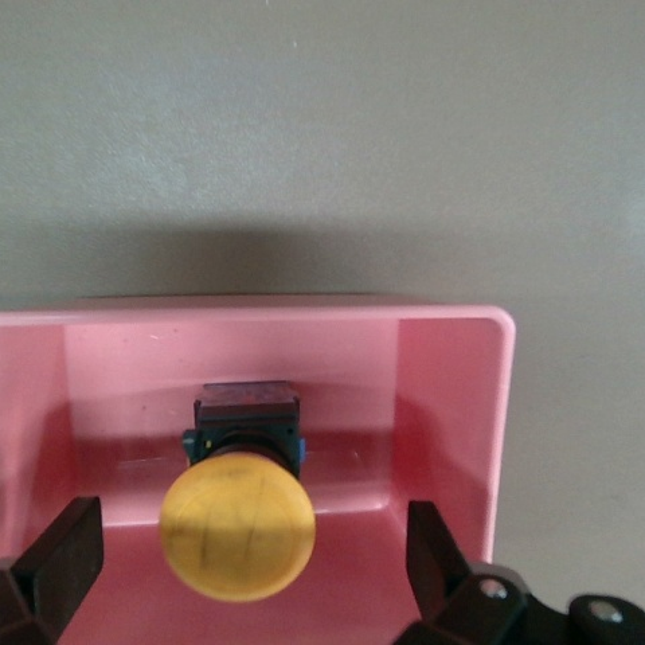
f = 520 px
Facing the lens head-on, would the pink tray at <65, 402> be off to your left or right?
right
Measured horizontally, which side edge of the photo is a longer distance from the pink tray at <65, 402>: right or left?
right
